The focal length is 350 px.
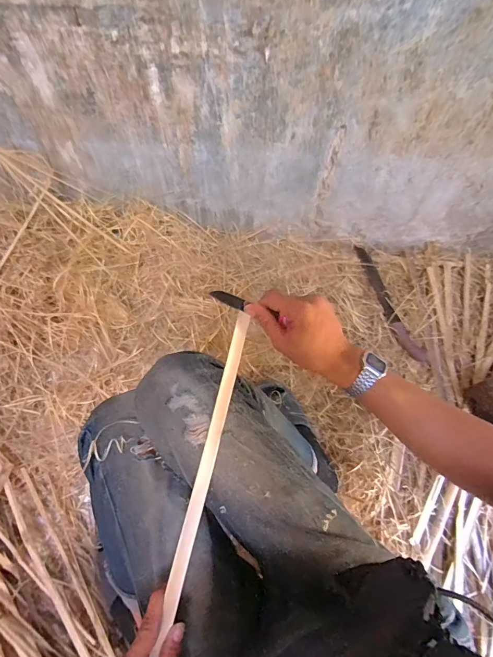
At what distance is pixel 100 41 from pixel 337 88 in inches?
18.95

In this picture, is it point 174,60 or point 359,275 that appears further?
point 359,275

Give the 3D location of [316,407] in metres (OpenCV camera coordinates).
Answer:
(0.181, 0.205, 0.892)

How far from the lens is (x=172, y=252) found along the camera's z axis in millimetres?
1061

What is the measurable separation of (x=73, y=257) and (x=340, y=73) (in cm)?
76.8

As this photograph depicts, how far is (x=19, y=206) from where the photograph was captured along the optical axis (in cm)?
92.2

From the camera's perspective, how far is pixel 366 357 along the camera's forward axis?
16.60 inches

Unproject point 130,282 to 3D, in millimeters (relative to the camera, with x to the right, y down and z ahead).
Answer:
(-332, -131, 1018)

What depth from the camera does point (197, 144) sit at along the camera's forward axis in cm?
88.2

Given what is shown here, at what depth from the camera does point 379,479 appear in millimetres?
748

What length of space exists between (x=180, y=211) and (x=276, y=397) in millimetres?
613

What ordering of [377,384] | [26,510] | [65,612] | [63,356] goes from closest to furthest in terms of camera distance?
[377,384], [65,612], [26,510], [63,356]

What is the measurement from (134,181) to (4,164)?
0.290 meters

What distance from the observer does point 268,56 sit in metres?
0.718

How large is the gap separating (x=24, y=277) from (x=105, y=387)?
0.336 meters

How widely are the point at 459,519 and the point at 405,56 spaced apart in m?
0.971

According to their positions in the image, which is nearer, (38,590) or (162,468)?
(162,468)

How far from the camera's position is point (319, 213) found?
3.416 ft

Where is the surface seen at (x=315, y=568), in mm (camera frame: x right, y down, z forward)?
(78, 271, 380)

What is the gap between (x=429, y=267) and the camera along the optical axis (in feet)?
3.481

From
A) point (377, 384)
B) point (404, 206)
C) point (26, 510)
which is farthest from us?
point (404, 206)

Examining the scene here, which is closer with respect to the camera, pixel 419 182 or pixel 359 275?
pixel 419 182

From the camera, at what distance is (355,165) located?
0.915 metres
